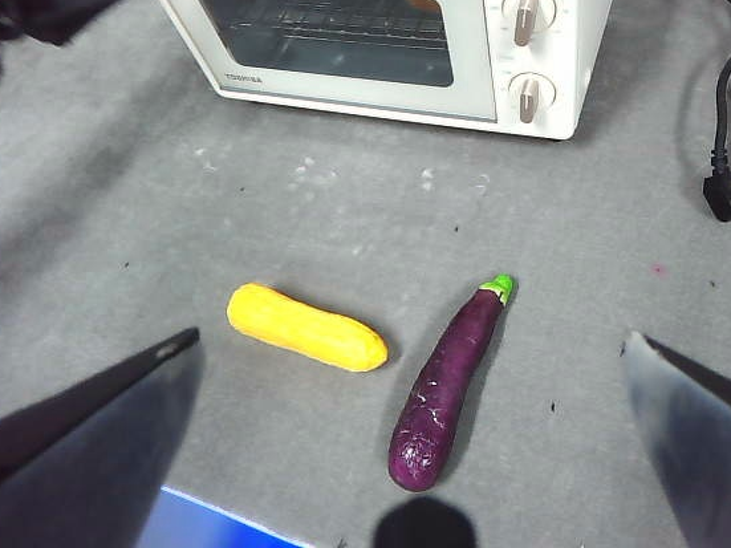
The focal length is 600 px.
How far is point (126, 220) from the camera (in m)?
0.568
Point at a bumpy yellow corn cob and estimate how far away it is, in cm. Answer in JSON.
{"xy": [305, 327], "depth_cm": 43.1}
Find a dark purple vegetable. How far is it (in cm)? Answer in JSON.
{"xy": [446, 388], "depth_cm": 38.5}
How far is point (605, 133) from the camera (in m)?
0.527
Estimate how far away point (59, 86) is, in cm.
71.1
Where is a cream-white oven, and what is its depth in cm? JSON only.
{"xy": [378, 24], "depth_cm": 46.6}
